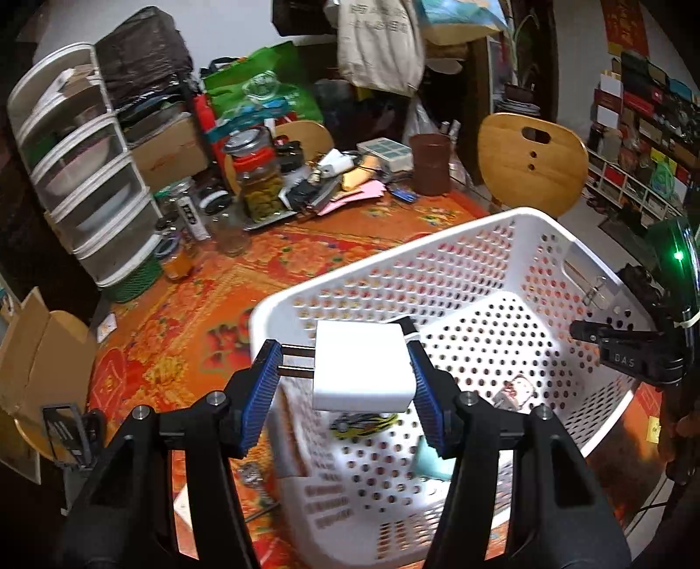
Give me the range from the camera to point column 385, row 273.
Its depth is about 24 centimetres.
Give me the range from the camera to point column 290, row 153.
Its depth is about 60 centimetres.
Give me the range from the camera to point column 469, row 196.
Its depth is about 50 centimetres.
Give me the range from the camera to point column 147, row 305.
Its depth is about 45 centimetres.
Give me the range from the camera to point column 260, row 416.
Its depth is about 8 centimetres.
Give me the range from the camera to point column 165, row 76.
Its depth is about 57 centimetres.
